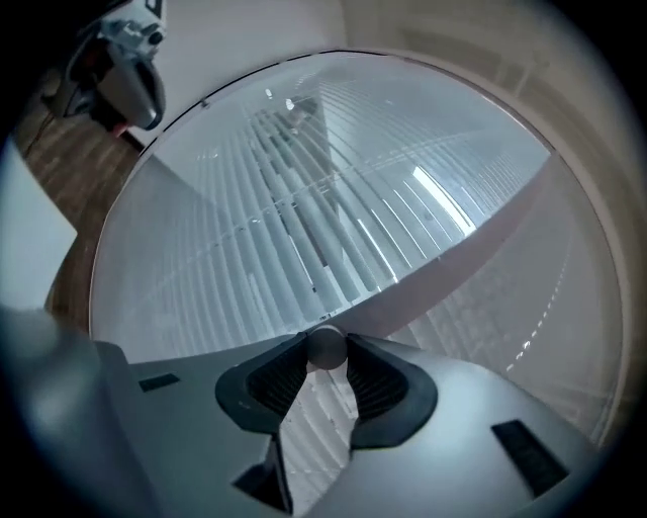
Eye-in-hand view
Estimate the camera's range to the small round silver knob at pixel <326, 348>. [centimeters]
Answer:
10.2cm
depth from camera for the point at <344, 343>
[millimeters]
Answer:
101mm
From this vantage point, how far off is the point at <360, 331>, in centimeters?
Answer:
10.3cm
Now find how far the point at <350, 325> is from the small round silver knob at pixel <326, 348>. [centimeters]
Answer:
2.5cm
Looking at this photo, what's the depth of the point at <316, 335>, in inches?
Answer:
4.1in
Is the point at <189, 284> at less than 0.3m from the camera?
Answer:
yep
